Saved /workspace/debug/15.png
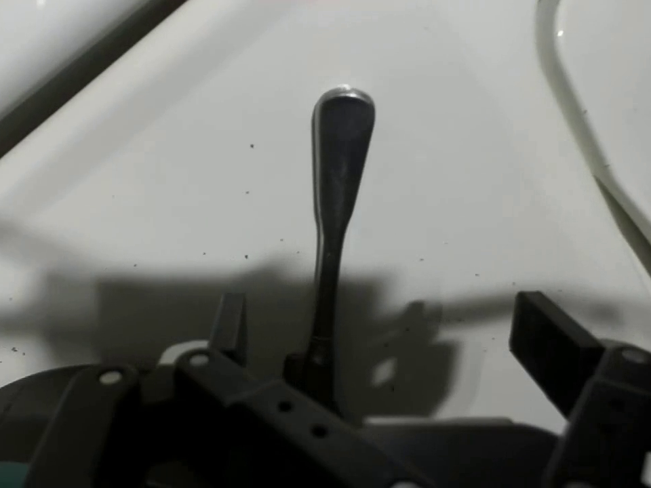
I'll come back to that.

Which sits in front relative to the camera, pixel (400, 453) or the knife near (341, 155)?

Pixel (400, 453).

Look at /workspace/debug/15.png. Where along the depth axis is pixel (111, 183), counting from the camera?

200 mm.

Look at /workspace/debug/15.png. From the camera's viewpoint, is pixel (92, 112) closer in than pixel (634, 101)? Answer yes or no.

Yes.

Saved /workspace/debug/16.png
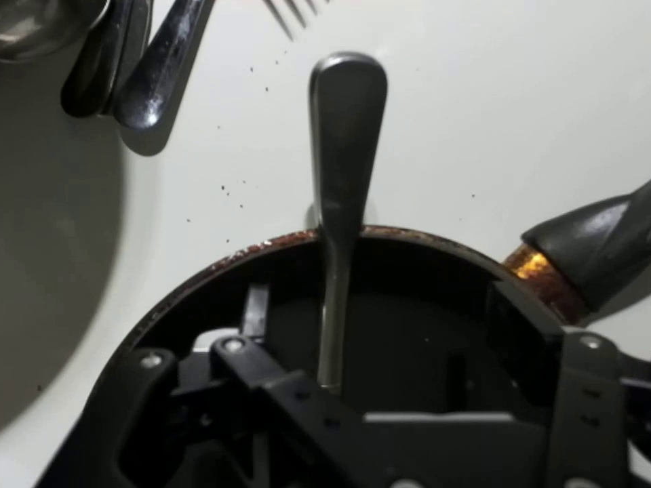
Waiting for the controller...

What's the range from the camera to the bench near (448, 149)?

206 mm.

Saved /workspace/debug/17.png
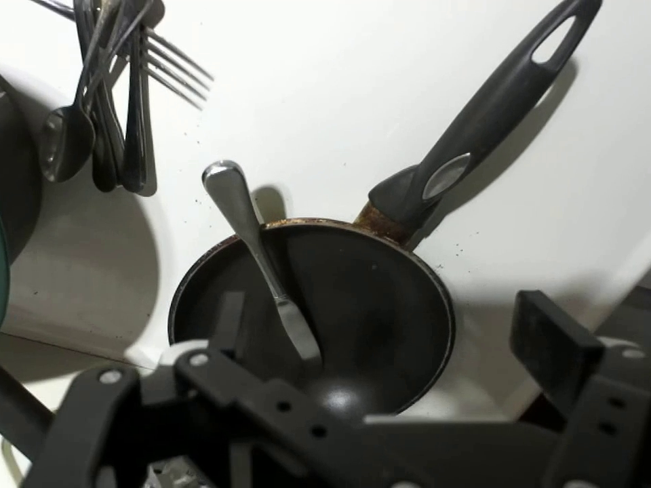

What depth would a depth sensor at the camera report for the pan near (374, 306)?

365 mm.

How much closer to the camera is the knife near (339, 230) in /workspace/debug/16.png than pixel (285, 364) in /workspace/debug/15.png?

86 mm.

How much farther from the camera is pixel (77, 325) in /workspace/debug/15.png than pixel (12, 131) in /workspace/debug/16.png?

43 mm.

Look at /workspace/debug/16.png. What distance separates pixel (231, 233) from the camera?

199 mm.

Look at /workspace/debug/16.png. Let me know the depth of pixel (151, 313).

164 mm.

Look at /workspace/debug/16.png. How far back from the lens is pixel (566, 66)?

208 mm.

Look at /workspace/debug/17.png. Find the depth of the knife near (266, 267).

316 mm.

